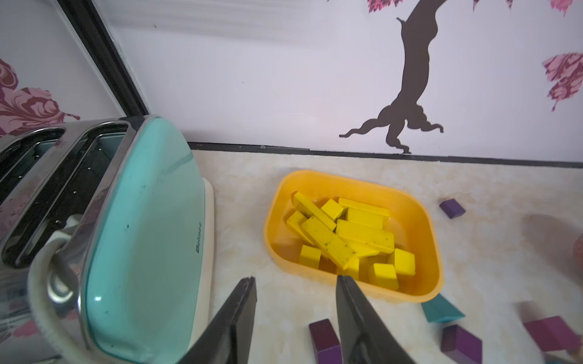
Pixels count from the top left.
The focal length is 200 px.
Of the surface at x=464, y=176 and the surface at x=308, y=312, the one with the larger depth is the surface at x=464, y=176.
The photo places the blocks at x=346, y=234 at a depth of 328 millimetres.
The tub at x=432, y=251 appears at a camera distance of 286 millimetres.
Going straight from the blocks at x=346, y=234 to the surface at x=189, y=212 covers 234 millimetres.
